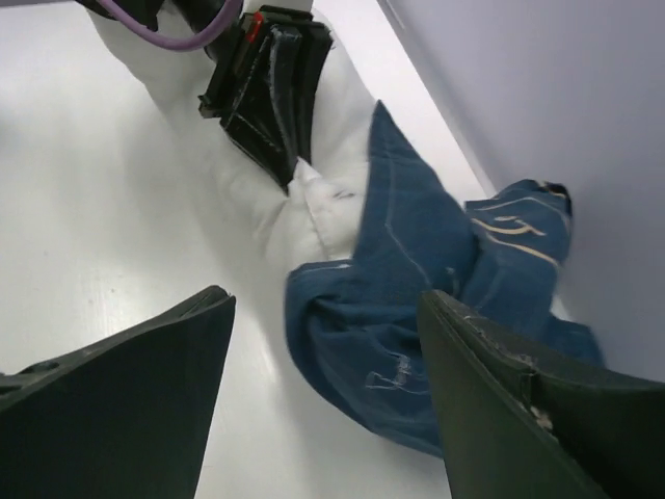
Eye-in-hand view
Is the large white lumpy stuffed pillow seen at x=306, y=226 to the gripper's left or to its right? Left, I think.
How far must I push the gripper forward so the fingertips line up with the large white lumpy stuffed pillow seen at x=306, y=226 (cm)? Roughly 12.0 centimeters ahead of the tips.
